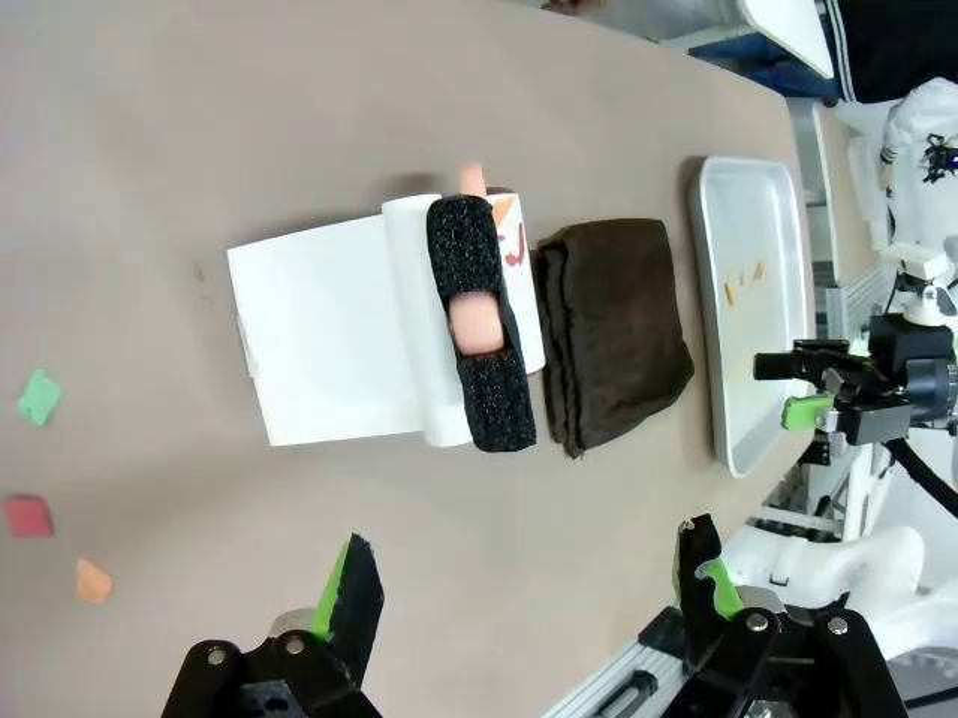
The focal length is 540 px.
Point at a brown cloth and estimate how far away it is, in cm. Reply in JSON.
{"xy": [620, 367], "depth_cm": 43.2}
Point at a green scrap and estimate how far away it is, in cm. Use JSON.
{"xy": [38, 403], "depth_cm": 18.8}
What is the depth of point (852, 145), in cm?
182.5
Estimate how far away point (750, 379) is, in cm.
63.1
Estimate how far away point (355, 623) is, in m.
0.108
